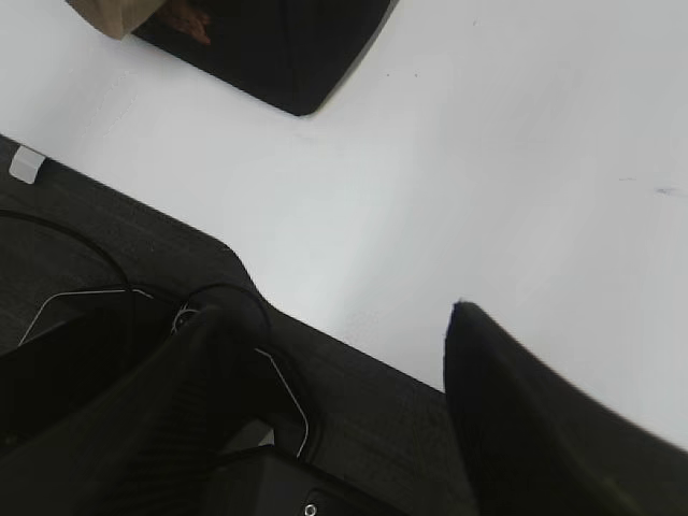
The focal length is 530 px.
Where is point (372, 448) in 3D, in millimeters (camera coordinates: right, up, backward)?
(49, -394, -993)

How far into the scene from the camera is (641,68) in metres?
0.371

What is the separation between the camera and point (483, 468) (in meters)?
0.099

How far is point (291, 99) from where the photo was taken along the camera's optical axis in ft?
1.173

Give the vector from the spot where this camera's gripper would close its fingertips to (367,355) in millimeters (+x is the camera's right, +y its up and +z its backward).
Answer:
(15, -55, -242)

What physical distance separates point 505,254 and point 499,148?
74 mm

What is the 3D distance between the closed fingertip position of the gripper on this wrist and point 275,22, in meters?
0.228

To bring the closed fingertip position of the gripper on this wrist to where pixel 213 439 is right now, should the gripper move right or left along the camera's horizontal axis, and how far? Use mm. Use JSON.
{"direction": "left", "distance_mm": 25}

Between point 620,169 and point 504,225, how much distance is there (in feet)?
0.288

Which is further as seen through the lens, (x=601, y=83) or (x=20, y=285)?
(x=20, y=285)

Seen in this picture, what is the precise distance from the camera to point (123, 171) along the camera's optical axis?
1.233 ft

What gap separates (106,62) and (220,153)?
0.359 feet

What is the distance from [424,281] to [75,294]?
3.038 feet

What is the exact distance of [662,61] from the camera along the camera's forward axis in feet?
1.217

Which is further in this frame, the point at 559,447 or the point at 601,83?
the point at 601,83

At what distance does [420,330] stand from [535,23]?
0.232 meters

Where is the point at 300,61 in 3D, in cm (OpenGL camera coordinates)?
(-2.8, 10.9, -32.5)

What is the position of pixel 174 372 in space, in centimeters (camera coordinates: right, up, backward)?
(-2.8, -2.2, -8.8)

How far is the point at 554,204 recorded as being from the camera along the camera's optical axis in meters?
0.362

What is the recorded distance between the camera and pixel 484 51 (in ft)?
1.237

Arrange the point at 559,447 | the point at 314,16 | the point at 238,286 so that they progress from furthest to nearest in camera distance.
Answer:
the point at 238,286 > the point at 314,16 > the point at 559,447

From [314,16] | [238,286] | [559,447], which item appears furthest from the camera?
[238,286]

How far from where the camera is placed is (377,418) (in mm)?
997

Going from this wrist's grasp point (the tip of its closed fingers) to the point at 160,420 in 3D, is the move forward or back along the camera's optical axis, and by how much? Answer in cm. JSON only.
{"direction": "back", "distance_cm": 4.5}

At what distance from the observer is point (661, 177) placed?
0.361m

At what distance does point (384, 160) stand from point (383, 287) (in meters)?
0.089

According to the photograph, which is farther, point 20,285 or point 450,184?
point 20,285
